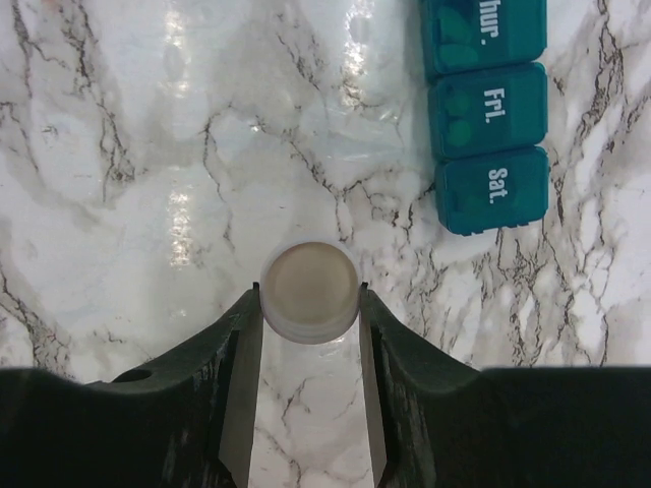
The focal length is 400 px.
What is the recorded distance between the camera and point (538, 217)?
0.498ft

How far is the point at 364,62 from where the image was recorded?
15.5 cm

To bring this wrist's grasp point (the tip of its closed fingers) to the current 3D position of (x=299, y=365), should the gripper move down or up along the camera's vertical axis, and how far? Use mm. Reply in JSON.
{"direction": "down", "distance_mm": 37}

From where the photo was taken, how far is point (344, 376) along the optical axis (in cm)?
19.3

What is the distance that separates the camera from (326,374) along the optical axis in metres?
0.192

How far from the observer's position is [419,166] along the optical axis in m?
0.167

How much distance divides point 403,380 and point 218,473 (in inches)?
1.72

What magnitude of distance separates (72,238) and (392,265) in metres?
0.137

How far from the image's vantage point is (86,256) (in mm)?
170

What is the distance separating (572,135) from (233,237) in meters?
0.150

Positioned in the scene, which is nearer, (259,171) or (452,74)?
(452,74)

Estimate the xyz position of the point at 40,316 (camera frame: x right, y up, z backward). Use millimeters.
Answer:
(-128, -31, -176)

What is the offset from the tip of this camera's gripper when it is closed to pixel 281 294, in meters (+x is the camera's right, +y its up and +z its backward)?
(-0.012, 0.001, -0.009)

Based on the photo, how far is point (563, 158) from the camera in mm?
170

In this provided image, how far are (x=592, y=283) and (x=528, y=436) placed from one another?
191mm

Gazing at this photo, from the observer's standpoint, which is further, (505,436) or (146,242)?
(146,242)

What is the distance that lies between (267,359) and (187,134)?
0.347 feet

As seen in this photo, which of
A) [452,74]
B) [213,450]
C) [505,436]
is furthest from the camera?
[452,74]

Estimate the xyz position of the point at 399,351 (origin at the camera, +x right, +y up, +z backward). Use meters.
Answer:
(0.015, -0.023, -0.087)

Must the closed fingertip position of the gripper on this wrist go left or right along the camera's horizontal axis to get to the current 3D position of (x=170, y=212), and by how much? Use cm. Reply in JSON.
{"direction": "left", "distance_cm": 6.0}

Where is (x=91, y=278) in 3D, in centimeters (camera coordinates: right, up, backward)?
(-10.3, -1.4, -17.2)

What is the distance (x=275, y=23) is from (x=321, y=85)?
28 millimetres

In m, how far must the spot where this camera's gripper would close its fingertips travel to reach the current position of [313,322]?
0.017

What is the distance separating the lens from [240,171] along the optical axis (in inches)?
6.43

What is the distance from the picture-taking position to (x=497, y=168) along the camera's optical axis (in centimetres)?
14.5

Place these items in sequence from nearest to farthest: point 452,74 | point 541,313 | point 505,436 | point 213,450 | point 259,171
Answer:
point 505,436
point 213,450
point 452,74
point 259,171
point 541,313

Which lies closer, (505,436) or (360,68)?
(505,436)
